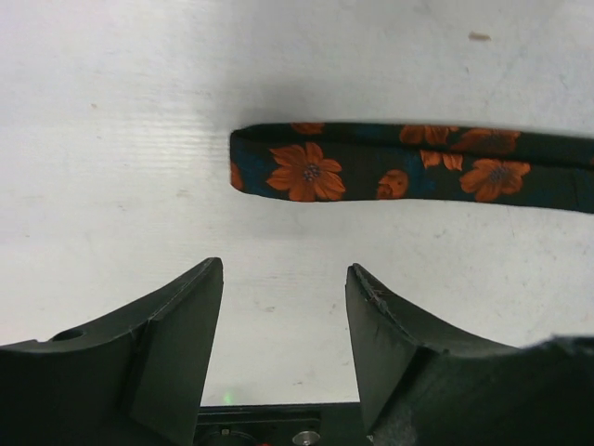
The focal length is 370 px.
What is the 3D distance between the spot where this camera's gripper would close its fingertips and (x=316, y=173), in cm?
7.5

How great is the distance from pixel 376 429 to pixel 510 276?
0.260m

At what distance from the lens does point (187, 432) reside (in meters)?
0.106

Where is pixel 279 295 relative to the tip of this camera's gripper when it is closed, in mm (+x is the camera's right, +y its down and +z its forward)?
(-7, 37, 140)

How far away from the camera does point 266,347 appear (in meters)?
0.323

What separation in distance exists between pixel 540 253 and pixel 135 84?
1.028 feet

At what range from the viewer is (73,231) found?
0.797ft

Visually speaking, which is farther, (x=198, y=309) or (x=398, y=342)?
(x=198, y=309)

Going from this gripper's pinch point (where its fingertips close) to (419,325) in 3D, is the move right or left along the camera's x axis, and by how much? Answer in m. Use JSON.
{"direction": "right", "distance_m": 0.033}

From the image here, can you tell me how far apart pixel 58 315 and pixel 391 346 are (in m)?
0.294

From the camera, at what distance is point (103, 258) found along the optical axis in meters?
0.257

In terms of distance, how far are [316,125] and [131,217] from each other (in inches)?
5.30

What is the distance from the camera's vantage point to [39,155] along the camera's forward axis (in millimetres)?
213

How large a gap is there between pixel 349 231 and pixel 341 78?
0.345 ft

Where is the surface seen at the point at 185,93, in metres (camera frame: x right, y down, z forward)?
(-0.061, -0.074, 0.201)

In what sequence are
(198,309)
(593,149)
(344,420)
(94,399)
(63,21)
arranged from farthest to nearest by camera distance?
(344,420)
(593,149)
(63,21)
(198,309)
(94,399)

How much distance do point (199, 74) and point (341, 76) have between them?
0.256 feet

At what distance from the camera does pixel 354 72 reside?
20.2 centimetres

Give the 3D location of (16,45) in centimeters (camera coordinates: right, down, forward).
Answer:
(-14.0, -9.1, 18.1)

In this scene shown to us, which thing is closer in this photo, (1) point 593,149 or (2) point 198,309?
(2) point 198,309

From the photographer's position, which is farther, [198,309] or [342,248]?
[342,248]

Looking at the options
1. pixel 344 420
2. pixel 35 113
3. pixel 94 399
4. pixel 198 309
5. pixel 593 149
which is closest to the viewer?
pixel 94 399

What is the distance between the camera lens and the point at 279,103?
0.208 m

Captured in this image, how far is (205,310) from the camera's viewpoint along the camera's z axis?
12.5 centimetres

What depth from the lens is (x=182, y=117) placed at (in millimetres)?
208

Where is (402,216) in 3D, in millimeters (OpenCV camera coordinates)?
(76, -7, 258)

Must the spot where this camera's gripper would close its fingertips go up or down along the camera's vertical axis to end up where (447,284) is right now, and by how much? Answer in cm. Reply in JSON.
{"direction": "down", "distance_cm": 3.0}
